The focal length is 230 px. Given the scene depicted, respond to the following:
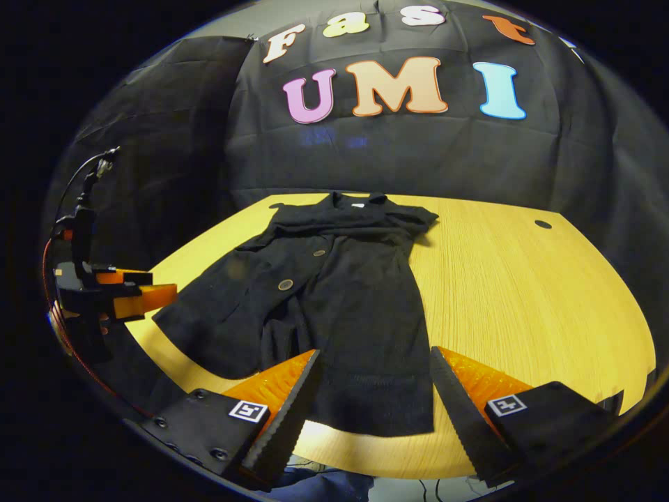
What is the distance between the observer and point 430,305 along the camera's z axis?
0.27 m

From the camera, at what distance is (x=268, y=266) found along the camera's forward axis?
38.8cm

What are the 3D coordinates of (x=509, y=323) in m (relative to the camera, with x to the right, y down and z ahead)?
(0.209, 0.096, 0.204)

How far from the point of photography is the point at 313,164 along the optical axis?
933 millimetres

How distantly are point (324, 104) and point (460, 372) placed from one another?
1032 mm

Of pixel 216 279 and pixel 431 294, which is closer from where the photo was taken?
pixel 431 294

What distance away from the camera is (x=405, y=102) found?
0.64 meters

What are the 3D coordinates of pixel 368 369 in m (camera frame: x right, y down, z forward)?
(0.030, 0.131, 0.195)

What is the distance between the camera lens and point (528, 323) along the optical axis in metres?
0.19

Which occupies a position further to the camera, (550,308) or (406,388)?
(550,308)

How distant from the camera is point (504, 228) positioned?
42.6cm

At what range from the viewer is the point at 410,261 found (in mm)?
362

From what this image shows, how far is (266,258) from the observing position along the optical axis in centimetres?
41.7

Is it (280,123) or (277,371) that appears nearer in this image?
(277,371)

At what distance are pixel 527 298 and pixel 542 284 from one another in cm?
5.7

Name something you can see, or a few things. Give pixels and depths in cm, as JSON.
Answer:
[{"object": "table", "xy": [519, 293], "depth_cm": 24.3}, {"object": "garment", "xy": [338, 300], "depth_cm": 29.5}]

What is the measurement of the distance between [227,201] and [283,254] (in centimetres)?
104.8

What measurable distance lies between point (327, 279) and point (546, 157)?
0.85 metres
